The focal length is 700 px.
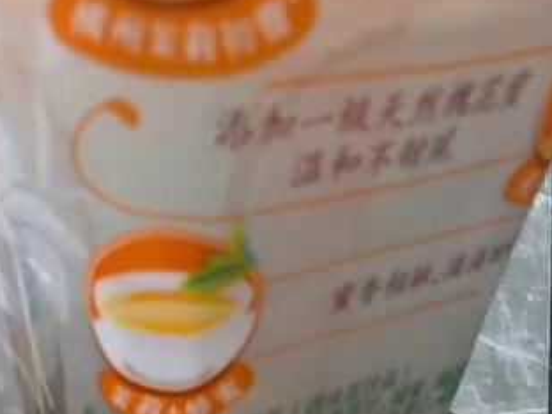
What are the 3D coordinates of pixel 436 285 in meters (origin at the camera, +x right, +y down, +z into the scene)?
(0.014, 0.007, 0.059)

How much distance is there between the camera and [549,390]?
10.63 inches

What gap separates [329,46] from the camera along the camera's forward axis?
45mm

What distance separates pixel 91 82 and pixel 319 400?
0.03 m

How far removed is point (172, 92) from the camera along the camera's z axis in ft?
0.14

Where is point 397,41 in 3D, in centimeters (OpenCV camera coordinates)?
(0.8, -1.1, 4.7)

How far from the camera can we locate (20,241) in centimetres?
5.1

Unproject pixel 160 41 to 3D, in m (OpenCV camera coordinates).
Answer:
(-0.007, -0.010, 0.043)

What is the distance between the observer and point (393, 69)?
47mm

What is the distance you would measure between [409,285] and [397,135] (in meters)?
0.01

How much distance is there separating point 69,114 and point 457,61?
2.6cm

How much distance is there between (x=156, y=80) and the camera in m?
0.04

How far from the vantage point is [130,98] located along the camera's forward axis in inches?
1.72

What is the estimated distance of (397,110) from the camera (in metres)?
0.05

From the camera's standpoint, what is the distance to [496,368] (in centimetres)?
27.4

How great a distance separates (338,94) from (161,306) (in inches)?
0.76
